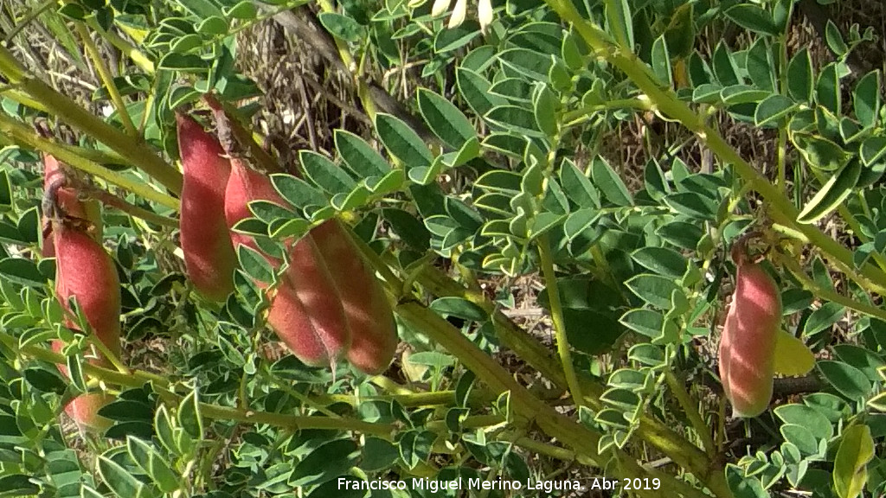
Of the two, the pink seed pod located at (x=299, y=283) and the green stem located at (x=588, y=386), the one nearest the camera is the pink seed pod.
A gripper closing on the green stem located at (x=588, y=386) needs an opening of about 0.5 centimeters.
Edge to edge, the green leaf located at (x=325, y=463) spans 0.8 centimeters.
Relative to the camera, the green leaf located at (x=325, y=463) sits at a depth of 34.9 centimeters.
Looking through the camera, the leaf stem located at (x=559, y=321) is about 34.2 centimeters away.
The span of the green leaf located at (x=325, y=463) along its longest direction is 1.8 centimeters.
